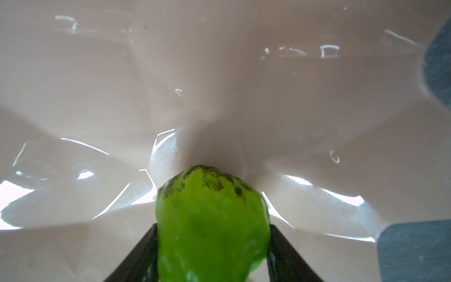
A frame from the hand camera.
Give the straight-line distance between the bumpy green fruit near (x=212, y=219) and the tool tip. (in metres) 0.03 m
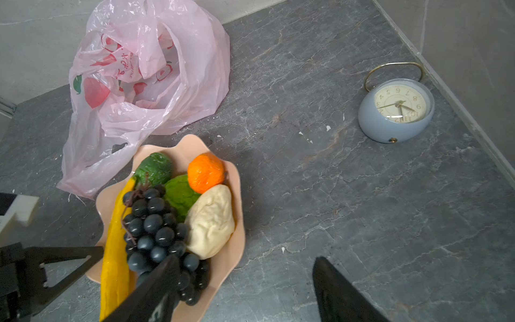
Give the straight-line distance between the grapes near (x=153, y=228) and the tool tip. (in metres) 0.17 m
